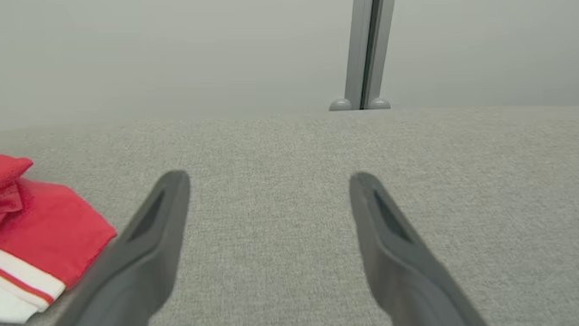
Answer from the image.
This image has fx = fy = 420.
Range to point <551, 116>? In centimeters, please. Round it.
43 cm
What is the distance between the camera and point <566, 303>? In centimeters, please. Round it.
23 cm
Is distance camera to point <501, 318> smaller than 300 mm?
yes
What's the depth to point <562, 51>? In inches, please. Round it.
28 in
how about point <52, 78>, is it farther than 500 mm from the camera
yes
